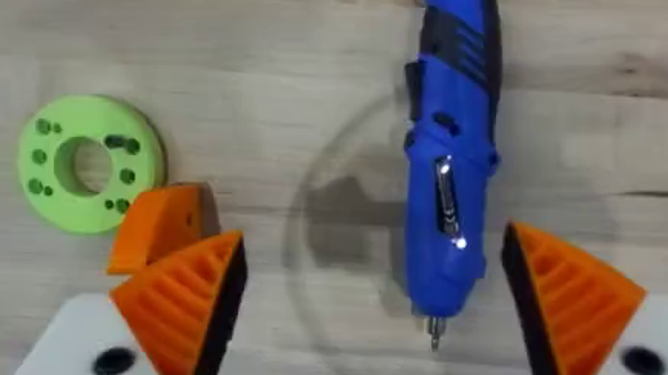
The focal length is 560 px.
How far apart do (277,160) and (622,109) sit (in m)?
0.22

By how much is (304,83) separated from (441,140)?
0.326 ft

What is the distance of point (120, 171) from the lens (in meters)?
0.36

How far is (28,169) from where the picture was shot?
0.36m

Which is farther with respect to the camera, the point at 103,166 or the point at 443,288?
the point at 103,166

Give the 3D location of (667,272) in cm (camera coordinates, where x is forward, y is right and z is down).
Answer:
(34.4, 21.1, 5.4)

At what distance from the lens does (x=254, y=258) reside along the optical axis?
0.37 metres

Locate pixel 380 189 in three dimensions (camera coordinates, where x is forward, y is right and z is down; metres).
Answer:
(0.360, 0.030, 0.002)

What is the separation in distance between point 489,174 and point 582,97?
0.269 feet

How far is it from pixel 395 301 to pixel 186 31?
0.22m

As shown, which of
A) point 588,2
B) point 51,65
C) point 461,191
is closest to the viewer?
point 461,191

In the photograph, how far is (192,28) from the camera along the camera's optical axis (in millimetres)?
365

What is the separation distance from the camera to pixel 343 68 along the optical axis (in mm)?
356

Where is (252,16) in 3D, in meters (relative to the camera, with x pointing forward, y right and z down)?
(0.360, -0.051, -0.107)

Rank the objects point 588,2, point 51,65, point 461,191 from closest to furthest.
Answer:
point 461,191 → point 588,2 → point 51,65

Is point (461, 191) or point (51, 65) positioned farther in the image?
point (51, 65)

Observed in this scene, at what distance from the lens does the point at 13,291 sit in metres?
0.39

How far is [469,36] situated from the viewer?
31.2cm

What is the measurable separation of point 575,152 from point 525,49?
7.1 centimetres

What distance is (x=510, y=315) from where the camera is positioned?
0.36 meters

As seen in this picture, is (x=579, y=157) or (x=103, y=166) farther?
(x=103, y=166)

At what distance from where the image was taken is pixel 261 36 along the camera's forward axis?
0.36m

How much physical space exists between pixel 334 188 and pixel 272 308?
9.1cm
